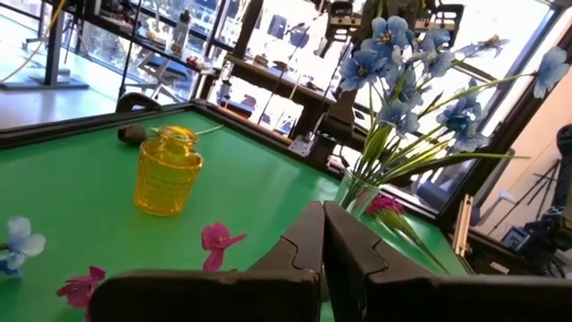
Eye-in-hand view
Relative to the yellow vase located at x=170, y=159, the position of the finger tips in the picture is lower.
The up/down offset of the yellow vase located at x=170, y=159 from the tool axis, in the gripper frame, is 5.4 cm down.
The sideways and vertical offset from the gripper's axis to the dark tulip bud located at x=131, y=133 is 26.5 cm to the left and 5.8 cm down.
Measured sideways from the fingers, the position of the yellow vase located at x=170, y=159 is 14.7 cm to the left.
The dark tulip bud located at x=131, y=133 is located 44.8 cm from the end effector's fingertips.
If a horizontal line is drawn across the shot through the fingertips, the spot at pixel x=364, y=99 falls above it.
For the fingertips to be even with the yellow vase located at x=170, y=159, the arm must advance 21.8 cm.
